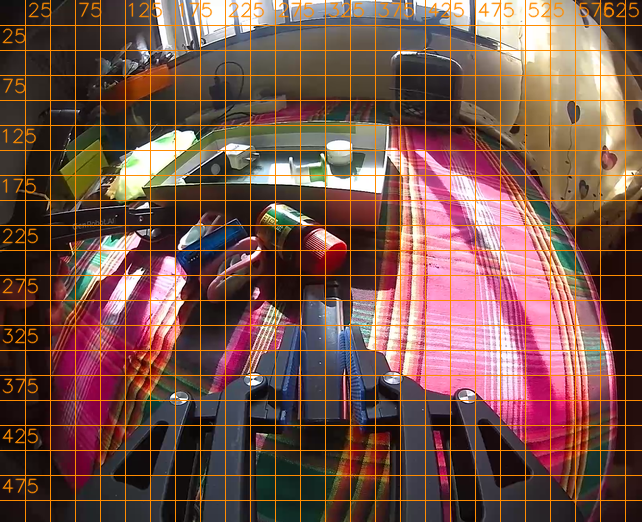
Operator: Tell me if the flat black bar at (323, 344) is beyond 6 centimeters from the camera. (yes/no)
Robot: yes
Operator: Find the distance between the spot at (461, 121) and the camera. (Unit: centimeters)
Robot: The depth is 37.2 centimeters.
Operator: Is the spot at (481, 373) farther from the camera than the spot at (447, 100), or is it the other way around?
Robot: The spot at (447, 100) is farther.
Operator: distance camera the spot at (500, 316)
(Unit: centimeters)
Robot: Maybe 12.5 centimeters.
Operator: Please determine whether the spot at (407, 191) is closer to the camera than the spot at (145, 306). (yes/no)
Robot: no
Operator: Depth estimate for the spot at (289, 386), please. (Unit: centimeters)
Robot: Depth: 8.1 centimeters.
